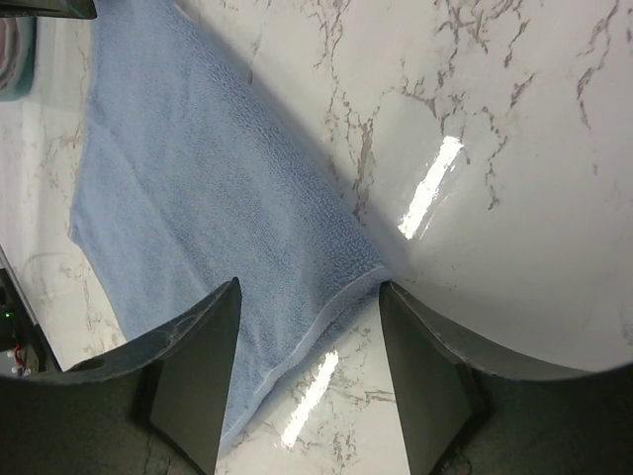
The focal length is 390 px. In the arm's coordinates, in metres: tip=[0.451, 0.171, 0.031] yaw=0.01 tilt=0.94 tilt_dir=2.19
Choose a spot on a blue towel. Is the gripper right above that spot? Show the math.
Blue towel: at (196, 192)
Going straight down, the gripper lands at: (329, 285)
Error right in the image ≈ -0.097 m
Error up in the image ≈ 0.037 m
Image right, in the arm's axes = (cos(yaw), sin(yaw)) = (cos(0.01), sin(0.01)) = (1.000, 0.010)
Image up, in the arm's axes = (-sin(yaw), cos(yaw)) = (-0.010, 1.000)
Move = error right × image right + error up × image up = -0.097 × (1.000, 0.010) + 0.037 × (-0.010, 1.000) = (-0.097, 0.036) m
Goal = tip + move = (0.451, 0.171) + (-0.097, 0.036) = (0.354, 0.207) m
Distance to move = √((-0.097)² + 0.036²) = 0.103 m
Lined up (within 0.02 m)? 0.103 ≥ 0.02, so no
